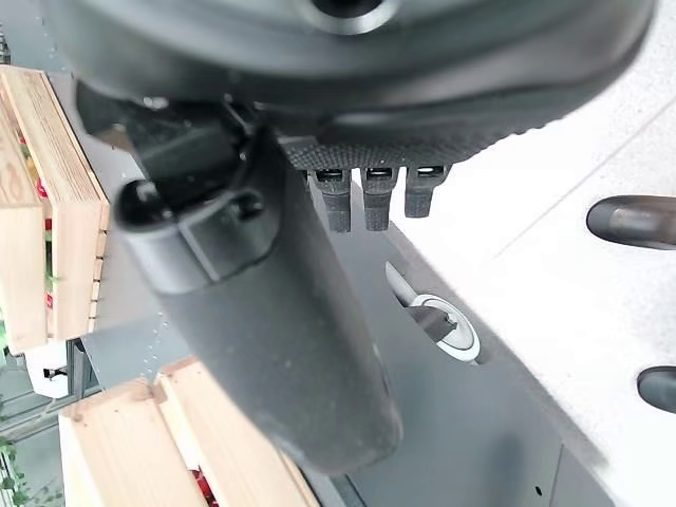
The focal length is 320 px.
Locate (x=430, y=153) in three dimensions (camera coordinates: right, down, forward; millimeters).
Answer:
(24, -28, 80)

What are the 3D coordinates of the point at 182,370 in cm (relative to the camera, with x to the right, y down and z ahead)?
(-16.2, 11.2, 33.1)

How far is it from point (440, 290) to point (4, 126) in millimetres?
804

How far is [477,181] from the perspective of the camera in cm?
54.2

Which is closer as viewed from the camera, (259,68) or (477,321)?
(259,68)

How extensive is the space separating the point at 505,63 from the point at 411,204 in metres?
0.107

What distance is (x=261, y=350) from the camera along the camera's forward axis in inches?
2.80

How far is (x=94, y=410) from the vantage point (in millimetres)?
275

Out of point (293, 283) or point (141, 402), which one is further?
point (141, 402)

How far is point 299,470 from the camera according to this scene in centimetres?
31.1

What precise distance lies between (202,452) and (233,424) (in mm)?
36

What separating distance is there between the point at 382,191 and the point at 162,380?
29.8cm

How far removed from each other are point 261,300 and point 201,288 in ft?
0.039

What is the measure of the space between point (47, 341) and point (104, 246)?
0.911 ft

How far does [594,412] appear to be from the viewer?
49.9 centimetres

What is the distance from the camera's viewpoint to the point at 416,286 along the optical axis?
0.630 metres

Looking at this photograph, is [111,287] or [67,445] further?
[111,287]

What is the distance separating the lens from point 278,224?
65mm

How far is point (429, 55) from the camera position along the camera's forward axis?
0.047 m

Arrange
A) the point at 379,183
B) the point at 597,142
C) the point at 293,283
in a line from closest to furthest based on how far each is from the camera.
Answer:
the point at 293,283
the point at 379,183
the point at 597,142

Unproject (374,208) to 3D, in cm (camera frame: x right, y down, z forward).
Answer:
(2.1, -3.1, 18.0)

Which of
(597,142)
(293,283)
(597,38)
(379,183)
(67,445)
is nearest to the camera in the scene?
(597,38)

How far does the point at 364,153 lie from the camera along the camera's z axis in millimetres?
81
